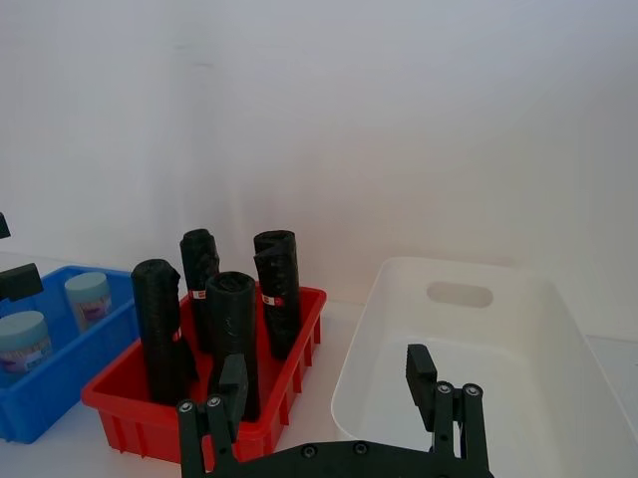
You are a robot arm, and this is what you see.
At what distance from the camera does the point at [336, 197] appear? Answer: About 565 millimetres.
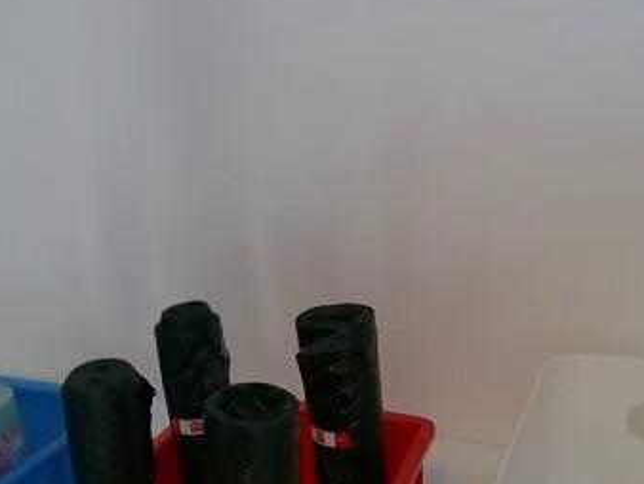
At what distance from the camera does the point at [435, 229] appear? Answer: About 563 millimetres.
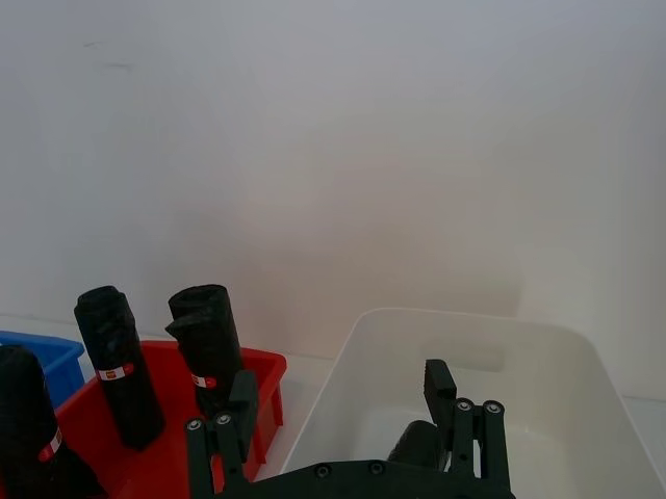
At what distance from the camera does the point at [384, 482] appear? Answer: About 100 millimetres.
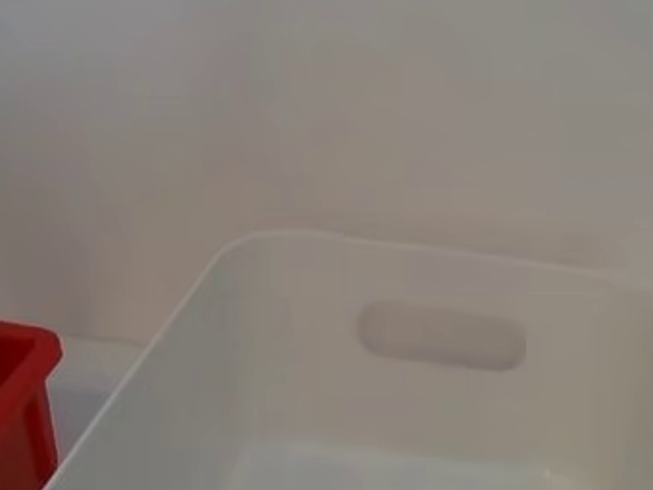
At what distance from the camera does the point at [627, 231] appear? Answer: About 374 millimetres.
